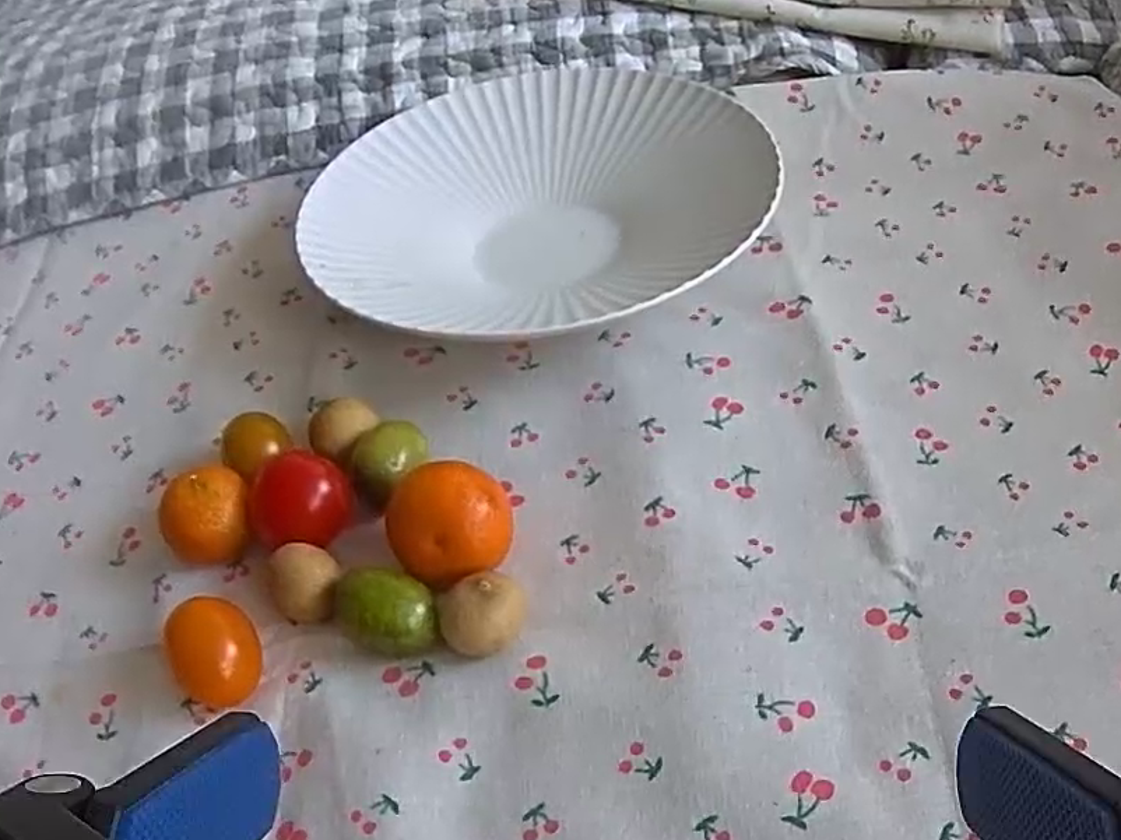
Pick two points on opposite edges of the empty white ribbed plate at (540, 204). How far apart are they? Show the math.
Physical size ≈ 21.6 cm
Edge pixels: (296, 233), (781, 173)
Size in the image = √((781 - 296)² + (233 - 173)²) = 489 px
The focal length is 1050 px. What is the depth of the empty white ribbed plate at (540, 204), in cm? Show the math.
Distance from the camera = focal length · physical size / size in the image = 1050 · 21.6 / 489 = 46.4 cm
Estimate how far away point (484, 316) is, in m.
0.41
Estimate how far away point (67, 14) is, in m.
0.65
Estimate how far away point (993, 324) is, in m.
0.41
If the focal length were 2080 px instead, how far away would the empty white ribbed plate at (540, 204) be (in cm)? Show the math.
Distance from the camera = focal length · physical size / size in the image = 2080 · 21.6 / 489 = 91.9 cm
